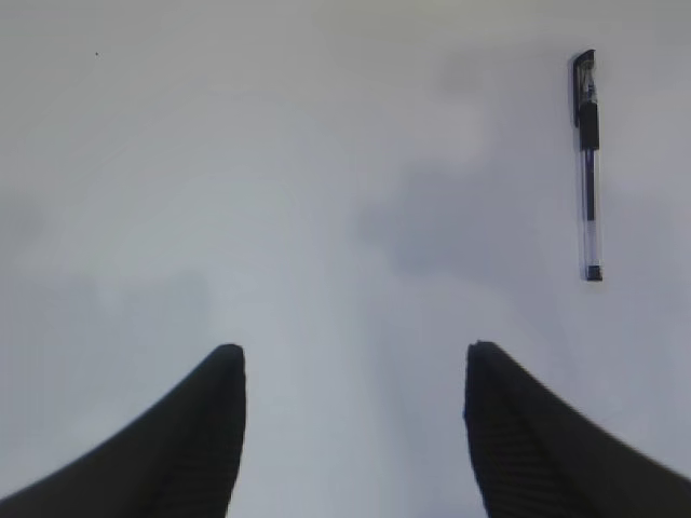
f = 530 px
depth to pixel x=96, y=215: 322 millimeters
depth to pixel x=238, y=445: 112 millimeters
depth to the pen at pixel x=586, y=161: 333 millimeters
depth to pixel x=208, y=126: 335 millimeters
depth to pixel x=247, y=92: 341 millimeters
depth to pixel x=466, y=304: 314 millimeters
